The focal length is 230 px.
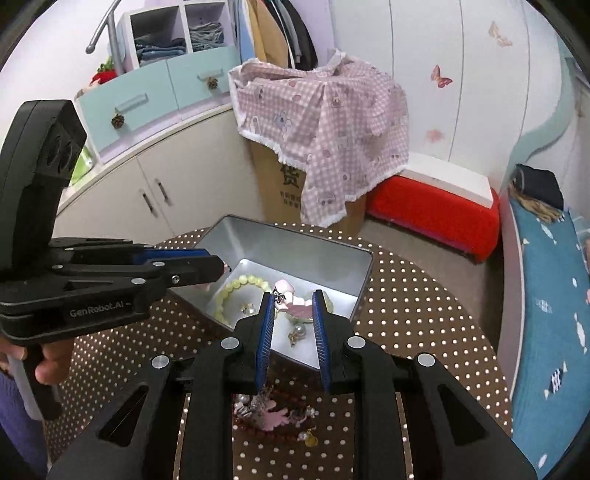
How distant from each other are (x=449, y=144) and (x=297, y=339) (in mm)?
1405

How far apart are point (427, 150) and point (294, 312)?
1.43 meters

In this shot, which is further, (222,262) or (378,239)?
(378,239)

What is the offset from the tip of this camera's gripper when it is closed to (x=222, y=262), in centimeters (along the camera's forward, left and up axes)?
(2.4, 4.8, 2.5)

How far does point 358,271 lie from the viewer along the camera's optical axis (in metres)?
0.18

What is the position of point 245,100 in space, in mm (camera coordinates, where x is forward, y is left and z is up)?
(795, 188, 601)

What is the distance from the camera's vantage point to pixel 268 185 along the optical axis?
1.10 m

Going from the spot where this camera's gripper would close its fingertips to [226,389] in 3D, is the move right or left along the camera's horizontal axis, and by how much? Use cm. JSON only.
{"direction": "left", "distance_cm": 2.1}

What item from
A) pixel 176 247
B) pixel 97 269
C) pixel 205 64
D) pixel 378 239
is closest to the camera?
pixel 97 269

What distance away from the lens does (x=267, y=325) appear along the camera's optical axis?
0.306 ft

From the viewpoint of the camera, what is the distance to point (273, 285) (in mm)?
231

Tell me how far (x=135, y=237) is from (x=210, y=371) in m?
0.87

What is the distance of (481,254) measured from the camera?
3.039 feet

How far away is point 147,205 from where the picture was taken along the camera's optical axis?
71.9cm

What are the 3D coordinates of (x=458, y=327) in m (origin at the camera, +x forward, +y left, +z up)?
(0.165, -0.162, -0.078)

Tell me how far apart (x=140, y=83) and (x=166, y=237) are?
64.4 centimetres

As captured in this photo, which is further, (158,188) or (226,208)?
(226,208)

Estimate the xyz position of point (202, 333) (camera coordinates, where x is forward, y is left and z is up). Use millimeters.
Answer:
(203, 87, -86)

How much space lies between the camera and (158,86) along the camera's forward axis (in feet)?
2.01

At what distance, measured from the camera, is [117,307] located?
6.7cm

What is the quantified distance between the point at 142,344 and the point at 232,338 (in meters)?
0.20

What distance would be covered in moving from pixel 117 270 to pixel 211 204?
0.95 meters

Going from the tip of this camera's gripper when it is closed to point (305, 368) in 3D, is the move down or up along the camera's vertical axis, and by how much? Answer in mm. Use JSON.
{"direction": "down", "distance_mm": 32}

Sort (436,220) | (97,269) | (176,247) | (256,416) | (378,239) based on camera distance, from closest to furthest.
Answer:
(97,269) → (256,416) → (176,247) → (436,220) → (378,239)

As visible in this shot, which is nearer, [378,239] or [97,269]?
[97,269]

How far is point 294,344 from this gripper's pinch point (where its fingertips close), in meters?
0.07

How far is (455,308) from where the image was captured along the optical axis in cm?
17.9
